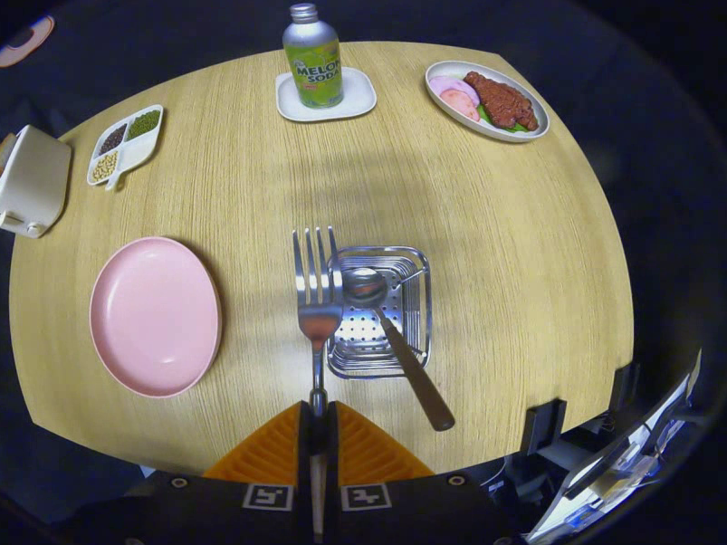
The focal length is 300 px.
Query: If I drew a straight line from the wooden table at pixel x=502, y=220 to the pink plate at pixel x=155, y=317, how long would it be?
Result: 444 mm
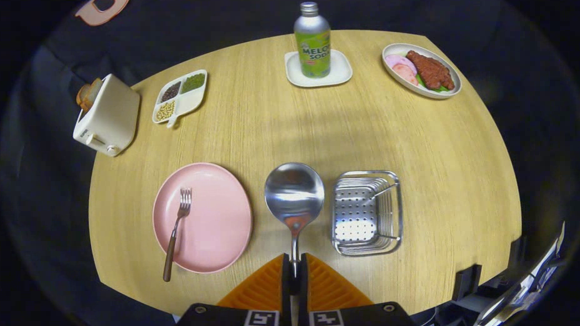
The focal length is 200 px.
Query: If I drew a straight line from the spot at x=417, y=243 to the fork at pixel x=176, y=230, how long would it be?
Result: 414 mm
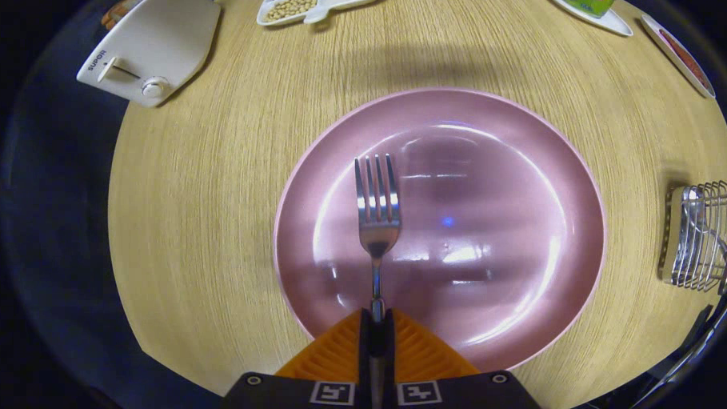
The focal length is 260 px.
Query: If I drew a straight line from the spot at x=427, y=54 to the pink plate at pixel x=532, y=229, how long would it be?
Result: 174 mm
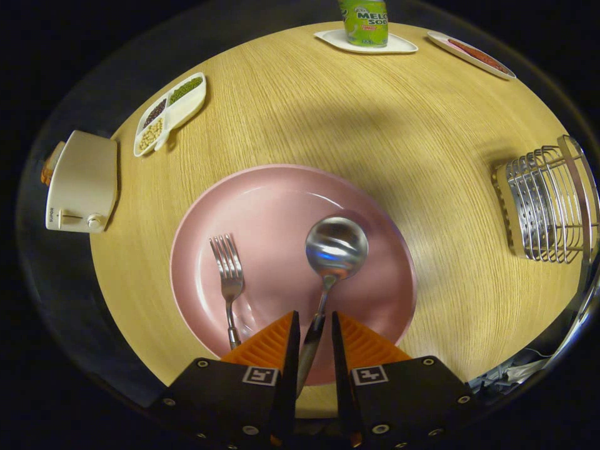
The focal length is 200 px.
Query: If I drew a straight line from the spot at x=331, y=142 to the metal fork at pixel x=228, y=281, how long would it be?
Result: 176 mm
